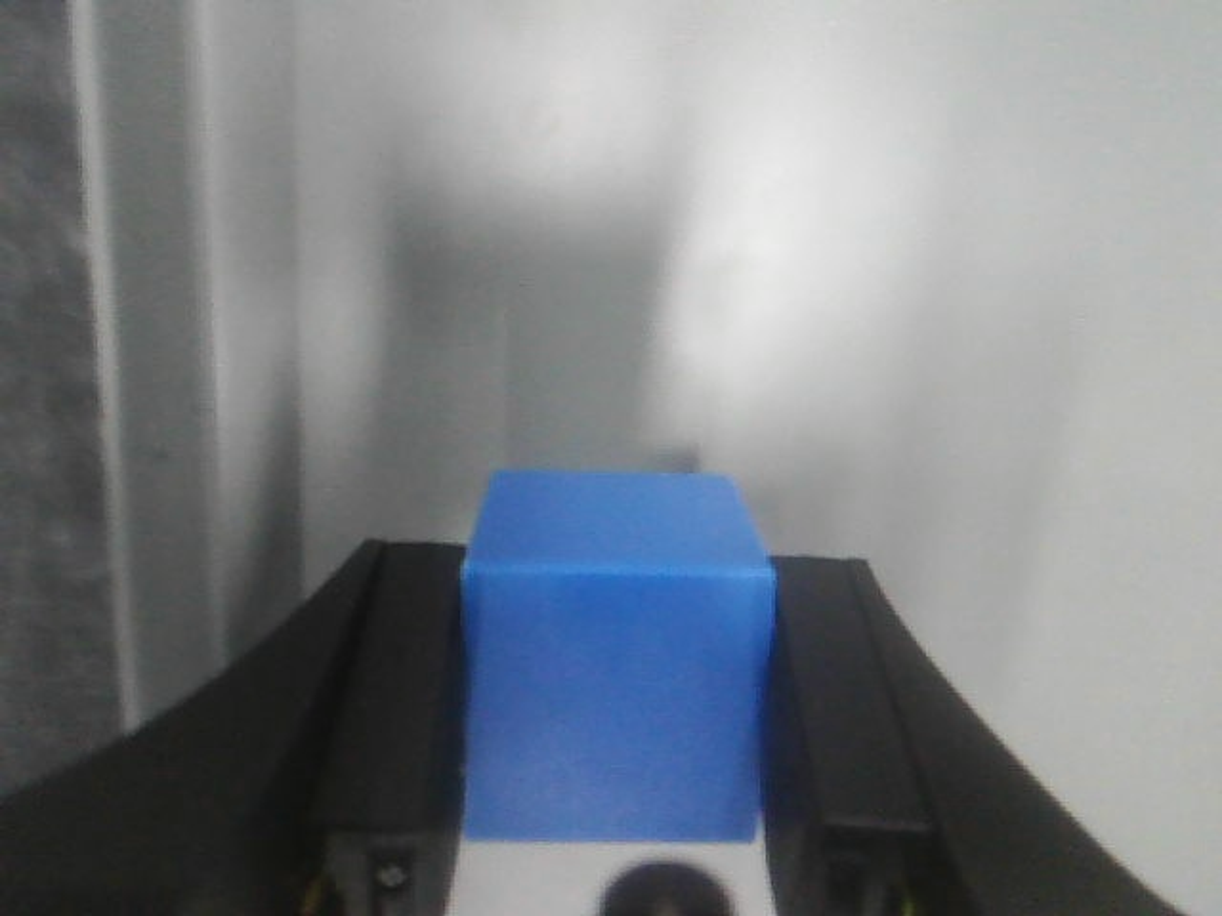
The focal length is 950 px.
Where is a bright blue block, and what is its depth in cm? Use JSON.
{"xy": [617, 590], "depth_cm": 10.1}
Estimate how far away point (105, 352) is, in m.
0.13
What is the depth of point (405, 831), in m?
0.08
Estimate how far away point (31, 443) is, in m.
0.15
